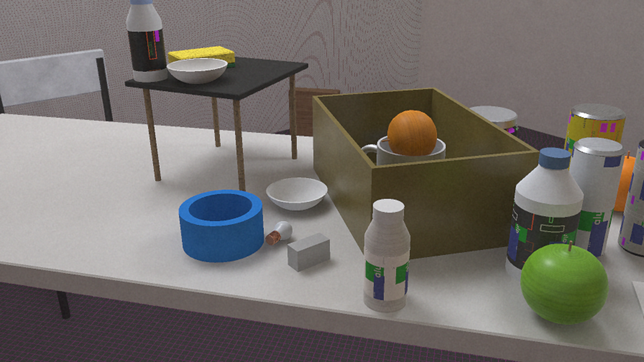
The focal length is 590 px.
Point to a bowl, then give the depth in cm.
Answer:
(297, 192), 84.4 cm

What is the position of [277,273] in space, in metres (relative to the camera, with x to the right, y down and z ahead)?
(-0.051, 0.104, 0.660)

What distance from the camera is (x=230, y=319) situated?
208.0 centimetres

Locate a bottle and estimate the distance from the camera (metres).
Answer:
(543,209), 0.595 metres

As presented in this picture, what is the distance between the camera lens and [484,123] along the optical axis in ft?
2.538

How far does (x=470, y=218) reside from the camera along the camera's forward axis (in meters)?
0.681

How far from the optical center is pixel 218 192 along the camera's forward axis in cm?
74.7

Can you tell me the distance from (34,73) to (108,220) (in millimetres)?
1622

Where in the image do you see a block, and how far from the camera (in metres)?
(308, 252), 0.661 metres

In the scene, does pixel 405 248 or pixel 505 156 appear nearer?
pixel 405 248

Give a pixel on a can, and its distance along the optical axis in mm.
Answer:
(597, 188), 640 mm

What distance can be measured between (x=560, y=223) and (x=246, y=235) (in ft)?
1.126

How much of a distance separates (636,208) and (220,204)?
1.622 ft

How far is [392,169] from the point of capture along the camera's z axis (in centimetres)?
63.2

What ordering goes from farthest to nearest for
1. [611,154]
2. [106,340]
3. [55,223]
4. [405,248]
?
[106,340] > [55,223] > [611,154] > [405,248]

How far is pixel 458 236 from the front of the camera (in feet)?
2.253

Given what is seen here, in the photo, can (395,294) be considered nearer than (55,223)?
Yes

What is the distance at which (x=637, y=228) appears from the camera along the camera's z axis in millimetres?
672

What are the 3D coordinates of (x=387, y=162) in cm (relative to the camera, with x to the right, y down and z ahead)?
(8.3, -2.3, 74.0)

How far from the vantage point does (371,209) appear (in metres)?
0.646

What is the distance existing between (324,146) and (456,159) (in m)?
0.246
